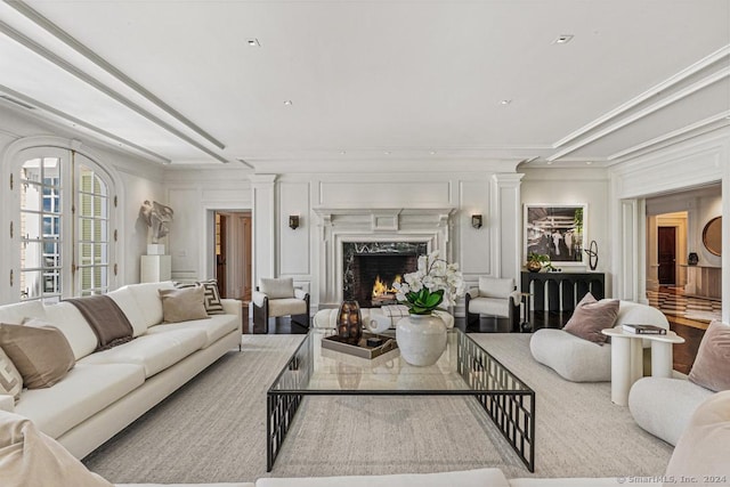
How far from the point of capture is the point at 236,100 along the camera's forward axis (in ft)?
12.5

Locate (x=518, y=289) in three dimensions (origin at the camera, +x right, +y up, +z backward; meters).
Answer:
(2.48, -0.74, -6.31)

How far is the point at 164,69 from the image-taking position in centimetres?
309

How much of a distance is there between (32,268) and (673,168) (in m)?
8.07

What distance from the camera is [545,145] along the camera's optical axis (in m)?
5.41

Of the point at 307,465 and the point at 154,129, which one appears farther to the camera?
the point at 154,129

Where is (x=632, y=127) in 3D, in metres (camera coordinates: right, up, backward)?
(3.09, 1.34, -4.51)

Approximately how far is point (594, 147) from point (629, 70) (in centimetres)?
262

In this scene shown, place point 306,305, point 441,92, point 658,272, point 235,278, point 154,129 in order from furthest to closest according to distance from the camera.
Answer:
point 658,272 > point 235,278 > point 306,305 > point 154,129 > point 441,92

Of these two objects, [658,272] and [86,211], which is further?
[658,272]

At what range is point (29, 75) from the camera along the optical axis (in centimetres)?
311

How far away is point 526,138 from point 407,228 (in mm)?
2208

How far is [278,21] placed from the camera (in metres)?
2.43

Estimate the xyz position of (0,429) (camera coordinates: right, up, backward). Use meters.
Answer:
(-0.78, -0.40, -0.84)

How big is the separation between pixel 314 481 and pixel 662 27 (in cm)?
321

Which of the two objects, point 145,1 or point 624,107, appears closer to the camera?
point 145,1

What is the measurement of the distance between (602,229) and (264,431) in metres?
6.63

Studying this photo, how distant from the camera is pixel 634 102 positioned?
3768 millimetres

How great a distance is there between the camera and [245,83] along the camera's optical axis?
3.40 metres

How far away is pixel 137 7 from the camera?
7.48 ft

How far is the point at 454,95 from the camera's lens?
3.63 meters

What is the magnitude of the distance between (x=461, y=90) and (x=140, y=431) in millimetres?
3600

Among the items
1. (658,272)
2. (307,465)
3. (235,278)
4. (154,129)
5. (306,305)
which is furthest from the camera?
(658,272)
